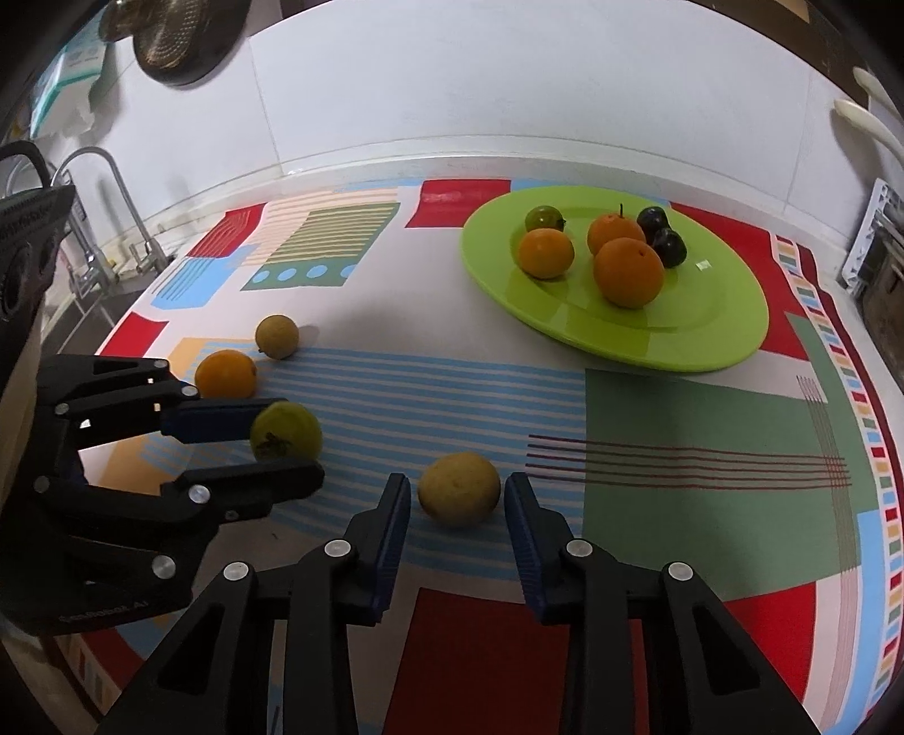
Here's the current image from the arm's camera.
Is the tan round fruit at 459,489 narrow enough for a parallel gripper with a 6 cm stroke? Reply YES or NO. YES.
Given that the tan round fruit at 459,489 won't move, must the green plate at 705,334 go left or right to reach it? Left.
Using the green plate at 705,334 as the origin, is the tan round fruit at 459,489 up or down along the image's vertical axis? Down.
